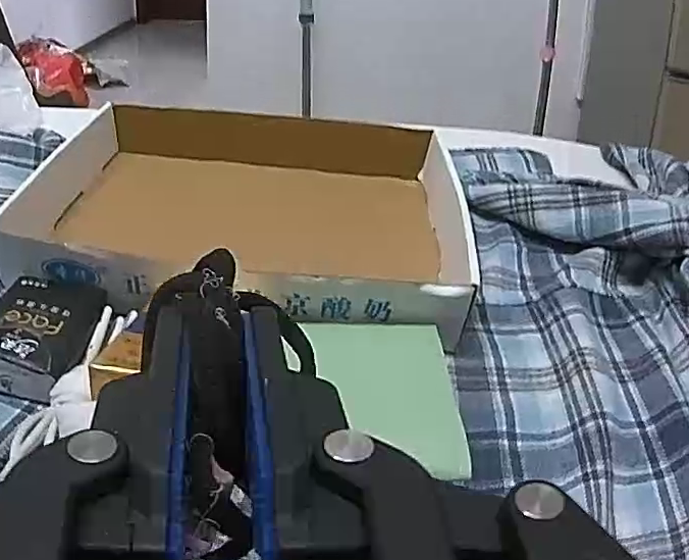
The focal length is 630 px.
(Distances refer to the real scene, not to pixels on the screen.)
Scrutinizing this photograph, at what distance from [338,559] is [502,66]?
1.496 metres

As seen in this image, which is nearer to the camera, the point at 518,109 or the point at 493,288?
the point at 493,288

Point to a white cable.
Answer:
[45,419]

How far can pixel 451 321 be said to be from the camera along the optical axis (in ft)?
0.955

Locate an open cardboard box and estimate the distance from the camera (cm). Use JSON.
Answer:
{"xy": [453, 196], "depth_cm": 35.8}

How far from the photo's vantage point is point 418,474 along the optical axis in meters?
0.082

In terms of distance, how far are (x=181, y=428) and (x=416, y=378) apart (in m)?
0.169

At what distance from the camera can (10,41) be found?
0.945 metres

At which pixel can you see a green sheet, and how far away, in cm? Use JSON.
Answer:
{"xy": [392, 389], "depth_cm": 24.0}

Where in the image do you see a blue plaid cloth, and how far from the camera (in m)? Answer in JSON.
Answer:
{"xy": [666, 350], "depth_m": 0.302}

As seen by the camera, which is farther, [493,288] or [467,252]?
[493,288]

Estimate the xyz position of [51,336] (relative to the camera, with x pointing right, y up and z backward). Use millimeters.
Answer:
(-125, -28, -251)

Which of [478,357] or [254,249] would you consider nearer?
[478,357]

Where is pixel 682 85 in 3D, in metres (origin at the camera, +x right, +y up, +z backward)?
(0.606, 0.297, -0.944)

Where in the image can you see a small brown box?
(122, 358)

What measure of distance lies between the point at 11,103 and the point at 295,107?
1.096 m

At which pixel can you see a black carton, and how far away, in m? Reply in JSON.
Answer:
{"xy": [31, 328], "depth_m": 0.250}

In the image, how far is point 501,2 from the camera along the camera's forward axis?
4.380 feet

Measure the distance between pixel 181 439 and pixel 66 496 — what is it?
20 millimetres

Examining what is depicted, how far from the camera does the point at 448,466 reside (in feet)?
0.664

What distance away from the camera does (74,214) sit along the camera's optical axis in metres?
0.364

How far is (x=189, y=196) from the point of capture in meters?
0.399

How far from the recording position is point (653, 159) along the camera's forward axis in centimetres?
50.3
